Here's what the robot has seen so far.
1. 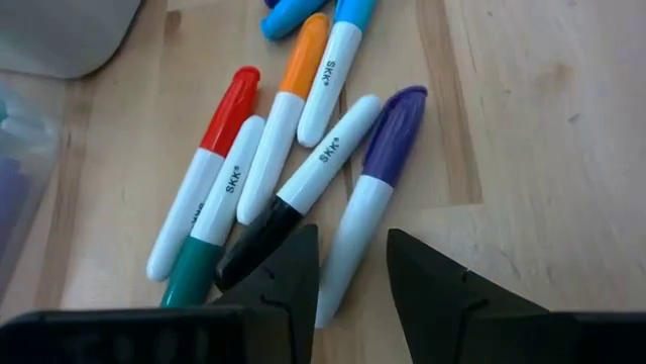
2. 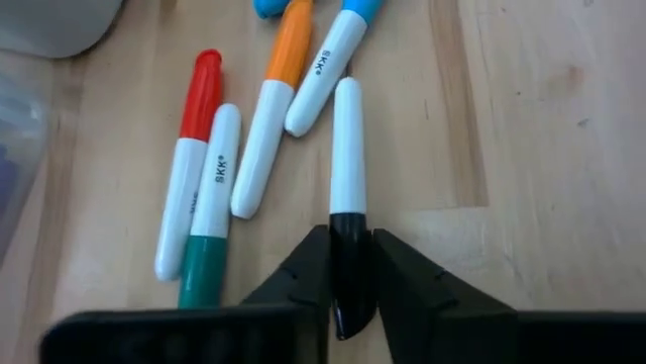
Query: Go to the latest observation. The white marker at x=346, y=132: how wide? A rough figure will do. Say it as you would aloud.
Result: one centimetre
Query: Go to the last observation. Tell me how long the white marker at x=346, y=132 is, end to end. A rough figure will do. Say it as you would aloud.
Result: eight centimetres
